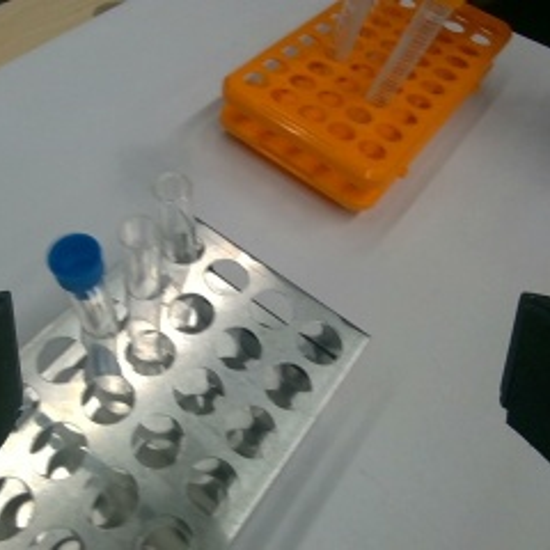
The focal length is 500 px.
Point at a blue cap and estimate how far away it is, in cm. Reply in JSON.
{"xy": [74, 260], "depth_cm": 14.8}
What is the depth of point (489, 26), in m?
0.398
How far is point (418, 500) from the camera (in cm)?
24.0
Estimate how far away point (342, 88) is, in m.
0.339
